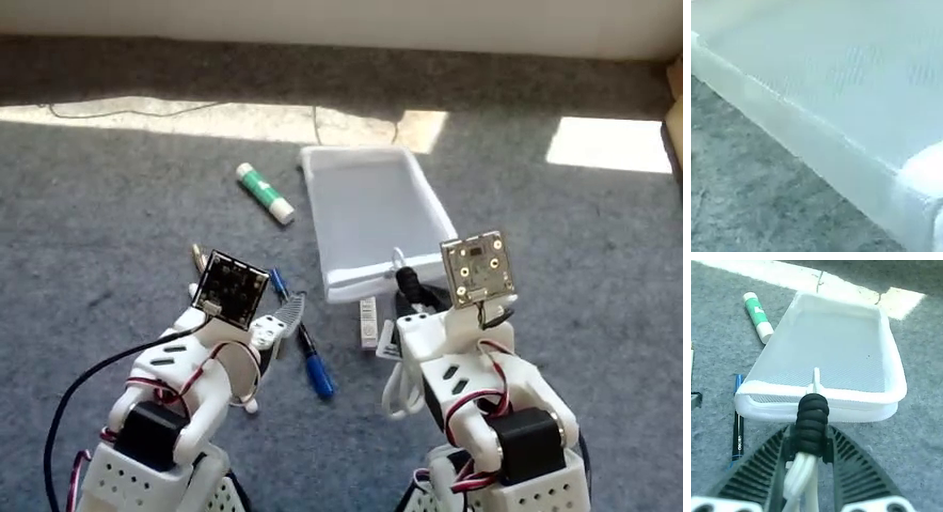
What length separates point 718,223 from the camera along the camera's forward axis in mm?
247

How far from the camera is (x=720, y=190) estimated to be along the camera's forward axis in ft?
0.845

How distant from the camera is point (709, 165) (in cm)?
26.6

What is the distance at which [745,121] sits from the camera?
0.929 ft

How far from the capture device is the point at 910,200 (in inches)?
5.76

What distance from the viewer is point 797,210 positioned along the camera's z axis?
251 mm

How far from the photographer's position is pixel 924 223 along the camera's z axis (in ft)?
0.475
